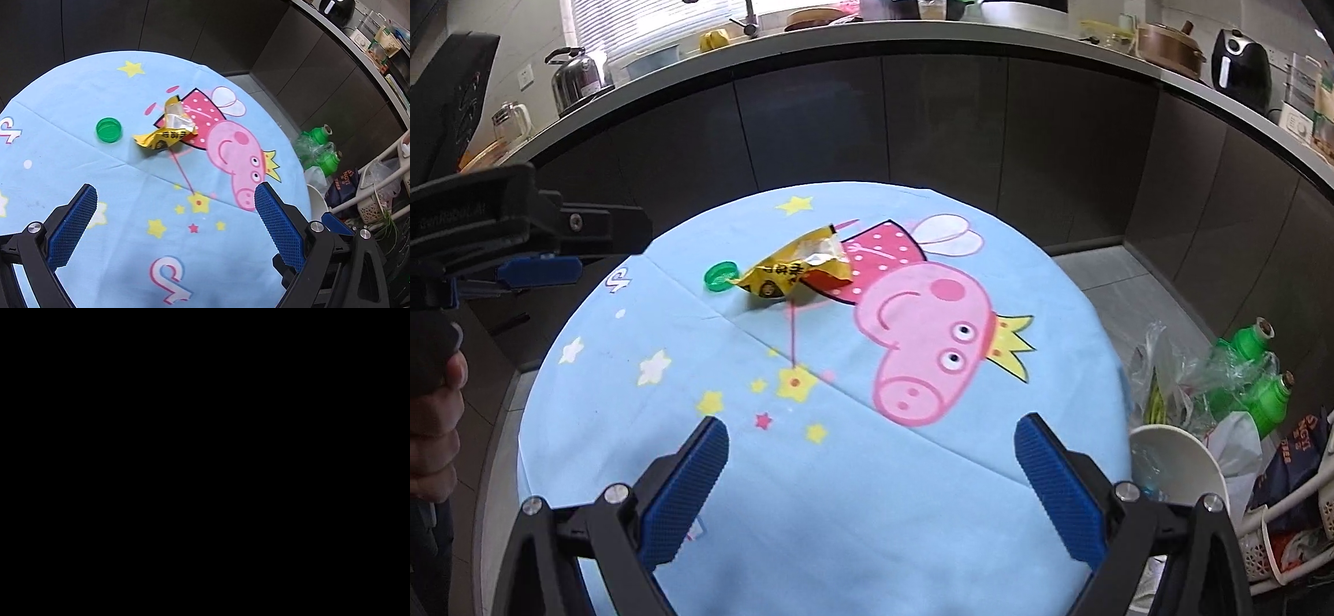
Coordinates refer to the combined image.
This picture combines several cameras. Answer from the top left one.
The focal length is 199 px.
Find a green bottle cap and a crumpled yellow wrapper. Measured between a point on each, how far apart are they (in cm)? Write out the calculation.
Green bottle cap: at (108, 130), depth ≈ 27.0 cm
Crumpled yellow wrapper: at (164, 132), depth ≈ 25.9 cm
Gap across the image ≈ 8.1 cm
Depth gap = 27.0 − 25.9 = 1.1 cm
Straight-line distance = √(gap across the image² + depth gap²) = √(8.1² + 1.1²) = 8.2 cm
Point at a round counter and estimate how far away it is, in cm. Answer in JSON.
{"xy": [31, 174], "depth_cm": 20.3}
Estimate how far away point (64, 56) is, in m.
0.665
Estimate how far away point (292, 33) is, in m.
1.100
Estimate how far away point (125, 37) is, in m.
0.751
